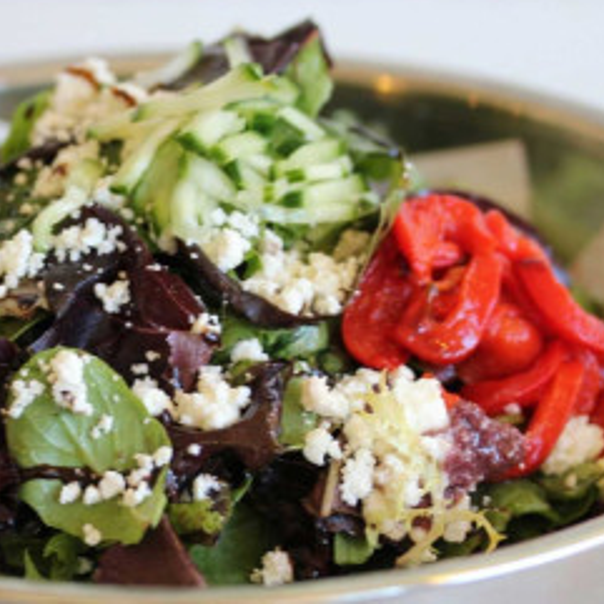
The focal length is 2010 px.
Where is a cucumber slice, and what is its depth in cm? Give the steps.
Pixel: (221, 93)
Edge pixels: (136, 111), (289, 81)
Size in pixels = sqrt((289 - 136)^2 + (111 - 81)^2) = 156 px
Physical size ≈ 3.3 cm
Distance from the camera = focal length * physical size / size in pixels = 2010 * 3.3 / 156 = 42.5 cm
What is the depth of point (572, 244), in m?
0.505
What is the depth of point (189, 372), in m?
0.383
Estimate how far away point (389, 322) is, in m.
0.414
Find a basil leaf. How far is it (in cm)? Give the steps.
Pixel: (86, 449)
Edge pixels: (41, 354), (131, 542)
Size in pixels = sqrt((131 - 41)^2 + (542 - 354)^2) = 208 px
Physical size ≈ 3.8 cm
Distance from the camera = focal length * physical size / size in pixels = 2010 * 3.8 / 208 = 36.7 cm
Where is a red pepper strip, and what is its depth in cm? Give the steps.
Pixel: (377, 312)
Edge pixels: (369, 364), (389, 241)
Size in pixels = sqrt((389 - 369)^2 + (364 - 241)^2) = 125 px
Physical size ≈ 2.6 cm
Distance from the camera = focal length * physical size / size in pixels = 2010 * 2.6 / 125 = 41.8 cm
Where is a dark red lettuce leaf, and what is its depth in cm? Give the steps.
Pixel: (259, 53)
Edge pixels: (166, 86), (317, 33)
Size in pixels = sqrt((317 - 166)^2 + (86 - 33)^2) = 160 px
Physical size ≈ 3.6 cm
Distance from the camera = focal length * physical size / size in pixels = 2010 * 3.6 / 160 = 45.2 cm
